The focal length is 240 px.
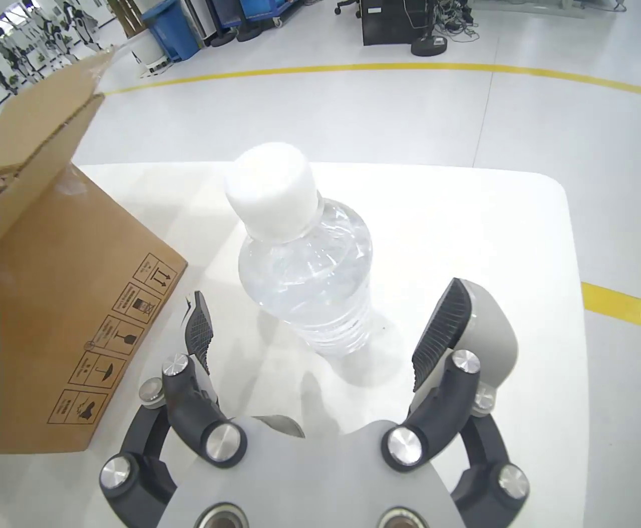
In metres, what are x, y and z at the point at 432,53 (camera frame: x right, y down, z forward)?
(0.855, -1.600, 1.682)

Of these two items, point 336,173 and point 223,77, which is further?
point 223,77

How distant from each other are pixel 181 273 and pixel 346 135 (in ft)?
4.531

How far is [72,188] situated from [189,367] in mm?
220

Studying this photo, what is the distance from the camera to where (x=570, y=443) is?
0.515ft

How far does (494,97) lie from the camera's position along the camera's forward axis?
133.6 centimetres

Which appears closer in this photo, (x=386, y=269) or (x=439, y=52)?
(x=386, y=269)

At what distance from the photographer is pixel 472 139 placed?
121.3 centimetres

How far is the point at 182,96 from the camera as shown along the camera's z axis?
2113mm

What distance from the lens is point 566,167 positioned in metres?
1.009

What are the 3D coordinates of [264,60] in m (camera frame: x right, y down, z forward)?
(-0.507, -1.939, 2.150)

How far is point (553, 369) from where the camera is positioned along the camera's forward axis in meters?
0.180

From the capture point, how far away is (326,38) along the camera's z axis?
7.003 feet

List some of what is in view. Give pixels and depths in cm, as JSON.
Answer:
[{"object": "box", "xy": [60, 281], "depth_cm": 19.4}]

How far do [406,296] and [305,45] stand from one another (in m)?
2.854

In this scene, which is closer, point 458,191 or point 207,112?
point 458,191

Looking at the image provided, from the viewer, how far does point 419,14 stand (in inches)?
61.75

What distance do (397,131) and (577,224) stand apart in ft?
3.071
